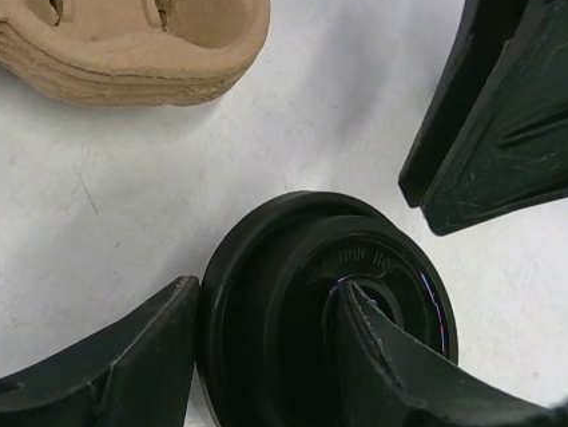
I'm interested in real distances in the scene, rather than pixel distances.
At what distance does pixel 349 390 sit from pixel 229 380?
0.100 feet

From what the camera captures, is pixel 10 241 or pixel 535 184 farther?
pixel 10 241

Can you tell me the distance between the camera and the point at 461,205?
6.60 inches

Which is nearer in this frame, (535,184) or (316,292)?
(316,292)

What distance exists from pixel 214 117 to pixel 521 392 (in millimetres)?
242

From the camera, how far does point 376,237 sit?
144 mm

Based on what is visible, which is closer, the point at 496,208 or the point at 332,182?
the point at 496,208

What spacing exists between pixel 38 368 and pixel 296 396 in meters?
0.06

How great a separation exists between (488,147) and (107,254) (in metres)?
0.14

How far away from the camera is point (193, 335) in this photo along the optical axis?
139mm

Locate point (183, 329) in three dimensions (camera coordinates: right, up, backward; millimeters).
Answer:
(-24, -28, -127)

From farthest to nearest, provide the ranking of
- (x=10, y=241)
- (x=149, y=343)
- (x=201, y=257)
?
(x=201, y=257)
(x=10, y=241)
(x=149, y=343)

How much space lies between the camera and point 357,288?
13.6 cm

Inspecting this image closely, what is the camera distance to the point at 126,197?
21.6 cm

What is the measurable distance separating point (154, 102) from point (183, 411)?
0.357 ft

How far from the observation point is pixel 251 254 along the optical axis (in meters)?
0.13

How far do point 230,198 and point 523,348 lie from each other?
21.0 cm

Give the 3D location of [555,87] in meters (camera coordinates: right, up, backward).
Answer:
(0.078, 0.036, -0.152)

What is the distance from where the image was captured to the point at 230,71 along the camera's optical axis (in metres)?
0.19

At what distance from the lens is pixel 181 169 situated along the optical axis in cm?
23.1

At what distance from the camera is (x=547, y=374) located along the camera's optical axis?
0.33 meters

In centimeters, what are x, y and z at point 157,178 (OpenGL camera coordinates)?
(-5.4, 1.5, -22.4)

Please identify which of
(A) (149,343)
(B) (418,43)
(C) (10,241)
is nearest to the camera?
(A) (149,343)
